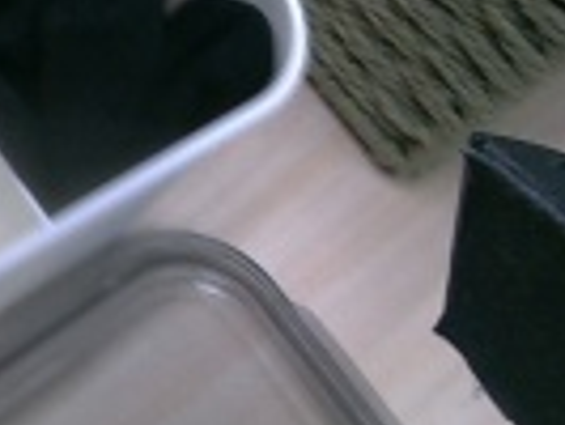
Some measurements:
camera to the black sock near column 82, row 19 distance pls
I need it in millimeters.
155 millimeters.
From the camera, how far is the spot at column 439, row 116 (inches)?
It's about 10.1 inches away.
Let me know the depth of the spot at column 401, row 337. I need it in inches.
I'd estimate 10.2 inches.
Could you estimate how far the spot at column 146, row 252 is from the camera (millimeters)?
Close to 227 millimeters.
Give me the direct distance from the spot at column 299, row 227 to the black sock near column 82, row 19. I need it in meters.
About 0.114 meters apart.
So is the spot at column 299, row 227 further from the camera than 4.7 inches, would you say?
yes
